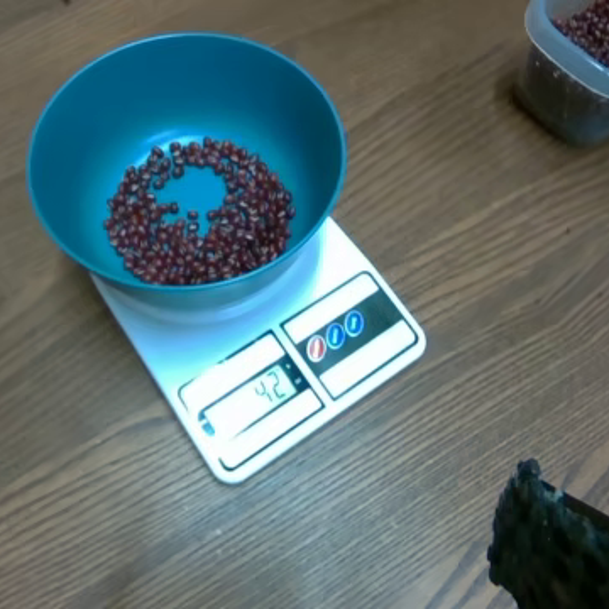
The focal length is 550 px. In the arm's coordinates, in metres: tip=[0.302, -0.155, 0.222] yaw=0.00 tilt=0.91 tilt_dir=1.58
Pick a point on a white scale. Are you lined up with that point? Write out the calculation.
White scale: pixel (263, 364)
Spot straight below the gripper: (243, 550)
Gap right in the image ≈ 0.011 m
Gap up in the image ≈ 0.101 m
Image right, in the arm's axes = (cos(yaw), sin(yaw)) = (cos(0.00), sin(0.00)) = (1.000, 0.000)
Image up, in the arm's axes = (-sin(yaw), cos(yaw)) = (0.000, 1.000)
Move = gap right · image right + gap up · image up = 0.011 · (1.000, 0.000) + 0.101 · (0.000, 1.000) = (0.011, 0.101) m
New position = tip + move = (0.302, -0.155) + (0.011, 0.101) = (0.313, -0.054) m
Length of the move = √(0.011² + 0.101²) = 0.102 m
Lined up (within 0.02 m)? 0.102 ≥ 0.02, so no
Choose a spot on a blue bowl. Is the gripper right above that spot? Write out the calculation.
Blue bowl: pixel (180, 87)
Spot straight below the gripper: (243, 550)
Gap right in the image ≈ -0.041 m
Gap up in the image ≈ 0.265 m
Image right, in the arm's axes = (cos(yaw), sin(yaw)) = (cos(0.00), sin(0.00)) = (1.000, 0.000)
Image up, in the arm's axes = (-sin(yaw), cos(yaw)) = (0.000, 1.000)
Move = gap right · image right + gap up · image up = -0.041 · (1.000, 0.000) + 0.265 · (0.000, 1.000) = (-0.041, 0.265) m
New position = tip + move = (0.302, -0.155) + (-0.041, 0.265) = (0.261, 0.110) m
Length of the move = √((-0.041)² + 0.265²) = 0.268 m
Lined up (within 0.02 m)? 0.268 ≥ 0.02, so no
